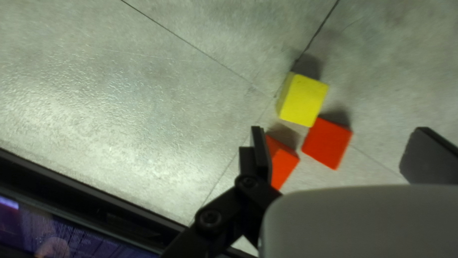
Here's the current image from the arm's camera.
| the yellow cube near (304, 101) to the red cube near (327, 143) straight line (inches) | 2 |
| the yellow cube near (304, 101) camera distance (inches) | 8 |
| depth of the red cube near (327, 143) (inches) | 10 |
